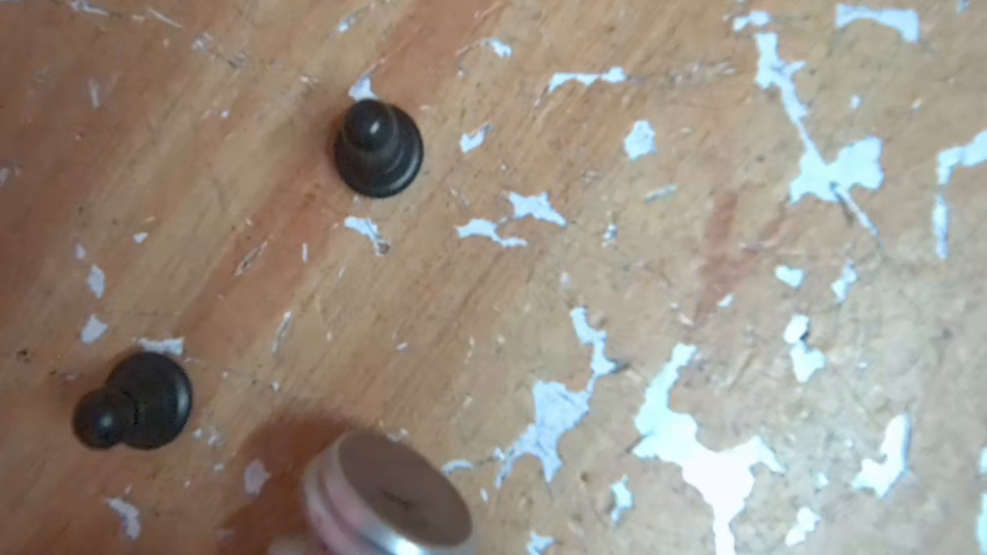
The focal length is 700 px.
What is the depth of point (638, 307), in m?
0.122
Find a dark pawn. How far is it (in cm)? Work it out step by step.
Pixel: (136, 411)
Endpoints: (107, 379), (168, 442)
Apparent span = sqrt((168 - 107)**2 + (442 - 379)**2) = 88 px
Actual span ~ 1.4 cm
Distance = focal length * actual span / apparent span = 700 * 1.4 / 88 = 11.1 cm
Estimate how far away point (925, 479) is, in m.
0.118
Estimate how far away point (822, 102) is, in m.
0.123
